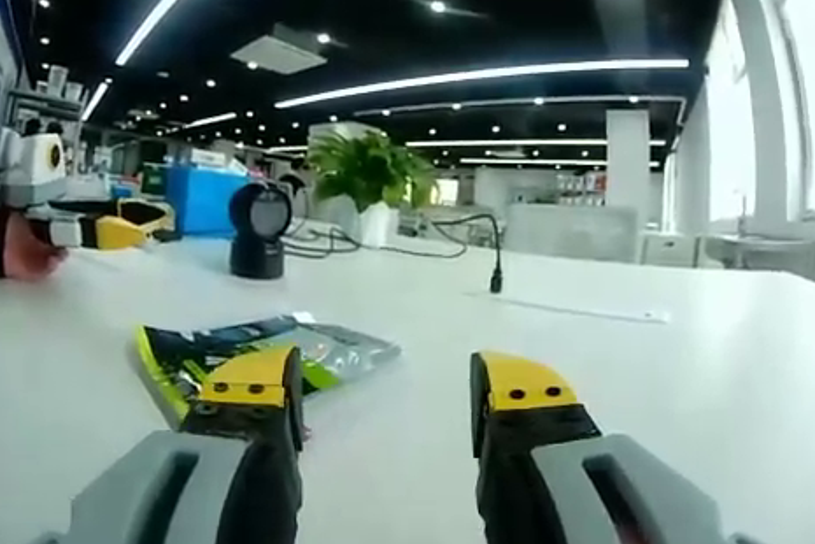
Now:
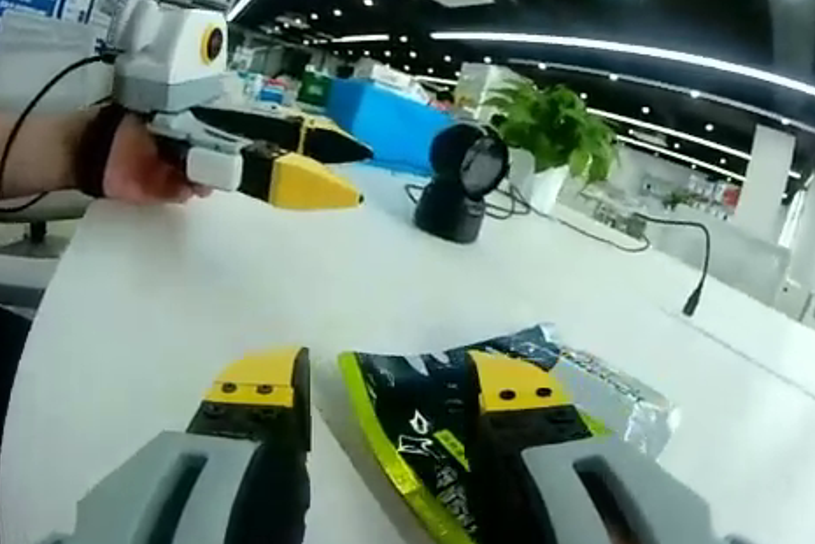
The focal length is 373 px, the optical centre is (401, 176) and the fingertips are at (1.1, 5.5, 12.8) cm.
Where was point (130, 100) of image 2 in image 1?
[12, 201]
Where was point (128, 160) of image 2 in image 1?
[17, 243]
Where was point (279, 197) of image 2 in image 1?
[103, 243]
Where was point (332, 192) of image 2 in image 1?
[132, 235]
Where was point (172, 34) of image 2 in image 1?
[30, 152]
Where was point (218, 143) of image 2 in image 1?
[65, 217]
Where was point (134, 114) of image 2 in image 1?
[16, 210]
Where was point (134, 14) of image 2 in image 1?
[6, 142]
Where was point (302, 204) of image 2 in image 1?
[117, 246]
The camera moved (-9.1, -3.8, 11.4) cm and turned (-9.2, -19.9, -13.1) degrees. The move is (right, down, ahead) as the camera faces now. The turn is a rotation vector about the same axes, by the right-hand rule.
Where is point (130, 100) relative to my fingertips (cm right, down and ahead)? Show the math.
In image 1: (12, 201)
Lens distortion: too large to triangulate
Depth by eye ≈ 18.0 cm
Right of the camera ≈ -16.6 cm
Down from the camera ≈ -4.6 cm
Offset = (right, down, depth) - fingertips = (-16.6, -4.6, 18.0) - (1.1, 5.5, 12.8) = (-17.7, -10.1, 5.2) cm
Between the fingers? no
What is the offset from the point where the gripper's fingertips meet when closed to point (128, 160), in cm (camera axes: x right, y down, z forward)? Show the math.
In image 1: (17, 243)
Lens distortion: too large to triangulate
Depth by eye ≈ 20.3 cm
Right of the camera ≈ -18.5 cm
Down from the camera ≈ -1.1 cm
Offset = (right, down, depth) - fingertips = (-18.5, -1.1, 20.3) - (1.1, 5.5, 12.8) = (-19.6, -6.6, 7.5) cm
Between the fingers? no
